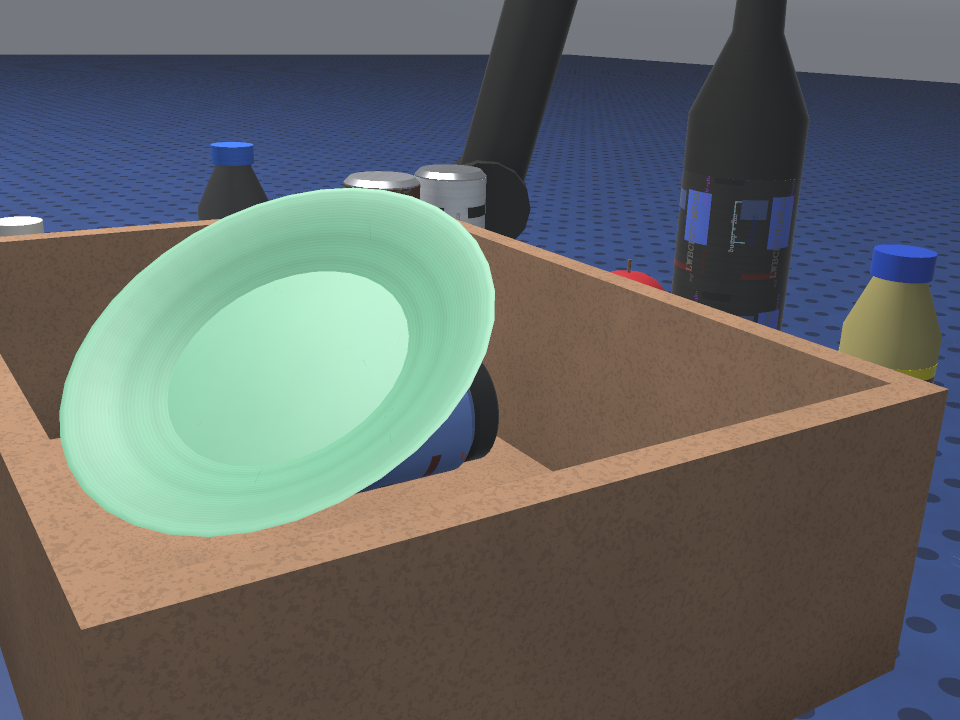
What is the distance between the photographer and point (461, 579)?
10.35 inches

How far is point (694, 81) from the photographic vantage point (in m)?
4.174

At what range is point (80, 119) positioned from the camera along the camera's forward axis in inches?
84.86

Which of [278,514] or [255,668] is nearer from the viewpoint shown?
[255,668]

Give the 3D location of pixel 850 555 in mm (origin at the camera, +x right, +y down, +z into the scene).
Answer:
(133, 70, 362)

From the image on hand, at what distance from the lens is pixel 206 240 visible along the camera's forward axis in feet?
1.783

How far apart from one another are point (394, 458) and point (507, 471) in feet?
0.516

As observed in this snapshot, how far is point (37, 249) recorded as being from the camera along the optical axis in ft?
1.797

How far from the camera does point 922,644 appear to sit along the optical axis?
0.421 metres

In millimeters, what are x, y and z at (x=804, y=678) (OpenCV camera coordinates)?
(119, 117, 369)

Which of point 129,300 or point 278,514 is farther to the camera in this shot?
point 129,300

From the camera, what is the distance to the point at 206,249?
54.1 centimetres

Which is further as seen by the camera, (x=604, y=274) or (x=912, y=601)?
(x=604, y=274)

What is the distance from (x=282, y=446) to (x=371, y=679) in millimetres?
211

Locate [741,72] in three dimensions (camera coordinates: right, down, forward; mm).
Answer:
(161, -177, 621)

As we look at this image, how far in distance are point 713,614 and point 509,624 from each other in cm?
8.5

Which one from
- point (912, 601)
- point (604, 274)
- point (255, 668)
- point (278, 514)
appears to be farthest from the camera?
point (604, 274)

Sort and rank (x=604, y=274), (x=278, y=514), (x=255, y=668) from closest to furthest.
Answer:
(x=255, y=668) → (x=278, y=514) → (x=604, y=274)

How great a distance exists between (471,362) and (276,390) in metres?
0.102

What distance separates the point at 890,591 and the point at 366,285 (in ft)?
0.916

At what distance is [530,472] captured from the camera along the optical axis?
560mm

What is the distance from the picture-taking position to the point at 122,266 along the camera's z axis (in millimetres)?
575

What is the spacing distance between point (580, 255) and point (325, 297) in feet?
1.986
